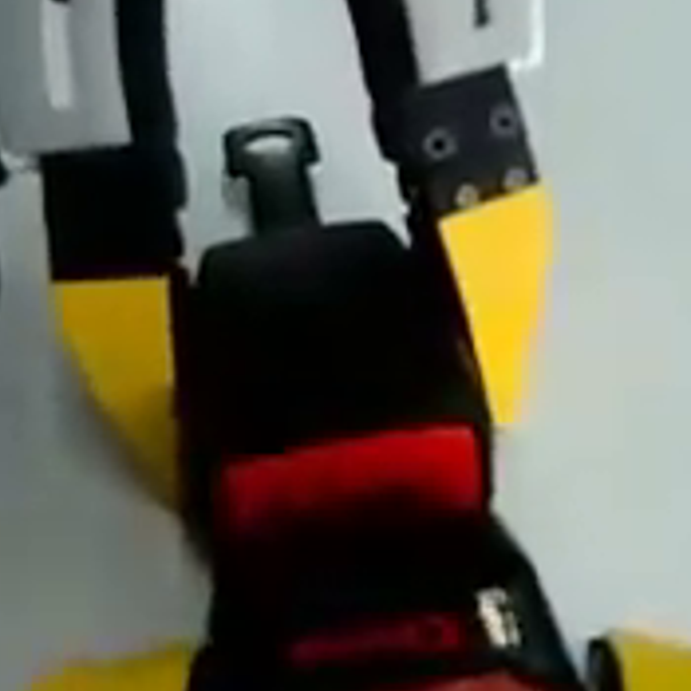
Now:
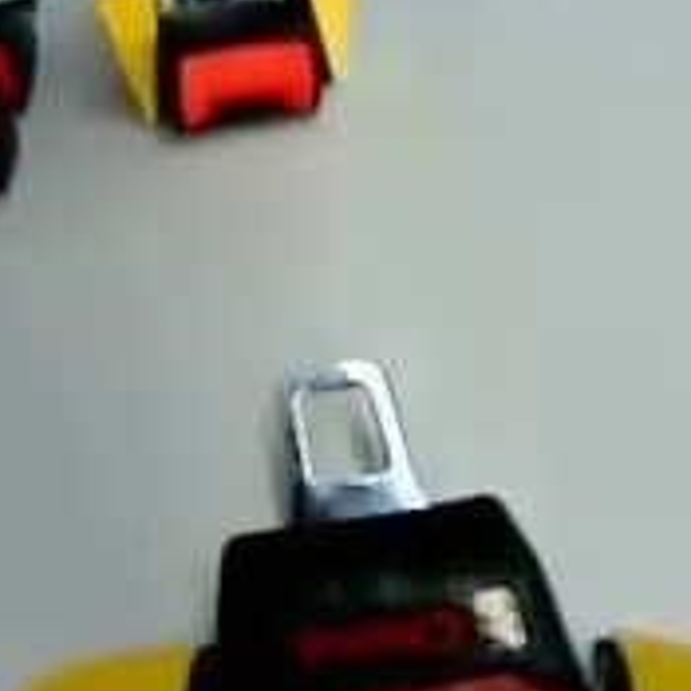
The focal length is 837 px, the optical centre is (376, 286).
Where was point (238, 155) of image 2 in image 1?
hidden
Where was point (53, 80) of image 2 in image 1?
[23, 359]
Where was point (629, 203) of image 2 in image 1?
out of view
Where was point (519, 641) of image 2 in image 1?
on the gripper
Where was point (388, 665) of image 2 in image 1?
on the gripper
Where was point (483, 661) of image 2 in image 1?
on the gripper
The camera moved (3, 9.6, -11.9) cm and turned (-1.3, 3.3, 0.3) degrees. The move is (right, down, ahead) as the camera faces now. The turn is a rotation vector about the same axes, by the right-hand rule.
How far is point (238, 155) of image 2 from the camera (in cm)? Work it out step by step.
Match in image 1: hidden, so can't triangulate
Depth ≈ 25.3 cm
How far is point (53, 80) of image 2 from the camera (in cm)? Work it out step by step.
Match in image 1: (23, 359)
Lens distortion: too large to triangulate
Depth ≈ 30.7 cm
